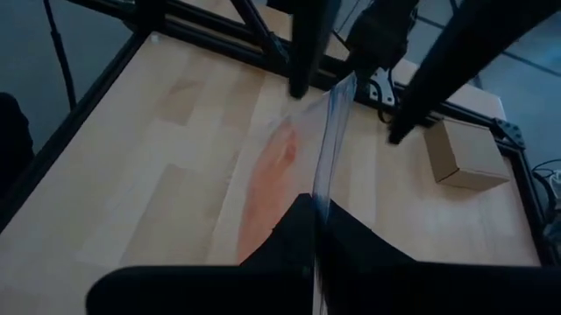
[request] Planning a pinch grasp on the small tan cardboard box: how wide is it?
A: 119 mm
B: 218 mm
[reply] A
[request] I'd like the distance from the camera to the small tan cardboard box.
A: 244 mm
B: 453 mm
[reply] B
